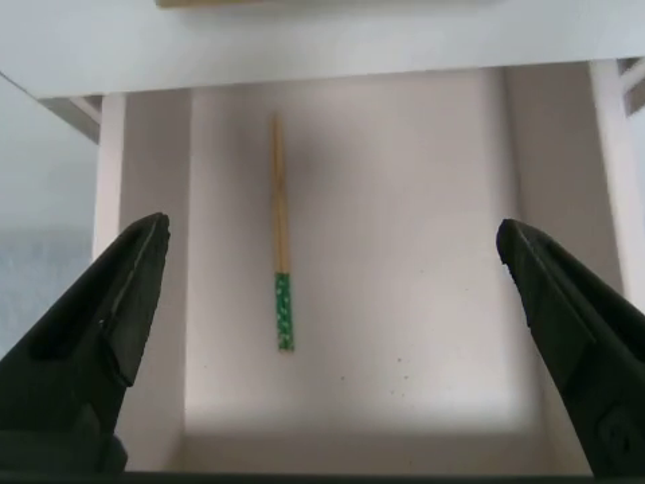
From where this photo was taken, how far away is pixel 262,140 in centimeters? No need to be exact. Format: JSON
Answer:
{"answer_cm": 43}
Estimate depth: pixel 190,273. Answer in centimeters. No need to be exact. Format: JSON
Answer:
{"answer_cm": 43}
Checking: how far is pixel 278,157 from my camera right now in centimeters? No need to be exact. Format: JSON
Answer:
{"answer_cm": 43}
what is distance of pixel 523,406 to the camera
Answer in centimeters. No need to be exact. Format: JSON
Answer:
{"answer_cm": 41}
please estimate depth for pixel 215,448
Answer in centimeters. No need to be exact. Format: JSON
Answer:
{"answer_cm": 41}
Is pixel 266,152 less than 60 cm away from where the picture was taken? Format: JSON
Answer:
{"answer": true}
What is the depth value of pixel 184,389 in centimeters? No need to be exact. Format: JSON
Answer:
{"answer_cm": 42}
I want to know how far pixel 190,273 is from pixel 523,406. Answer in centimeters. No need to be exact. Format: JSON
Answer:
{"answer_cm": 33}
